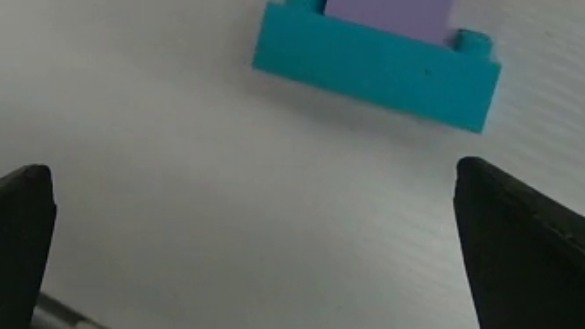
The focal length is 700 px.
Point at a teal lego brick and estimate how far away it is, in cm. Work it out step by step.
Position in the image: (338, 55)
Edges: (263, 25), (493, 86)
Span in the image = √((493 − 263)² + (86 − 25)²) = 238 px
True span ≈ 6.2 cm
Depth = focal length × true span / span in the image = 700 × 6.2 / 238 = 18.2 cm
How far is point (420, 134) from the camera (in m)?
0.212
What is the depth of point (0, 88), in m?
0.246
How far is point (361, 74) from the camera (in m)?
0.182
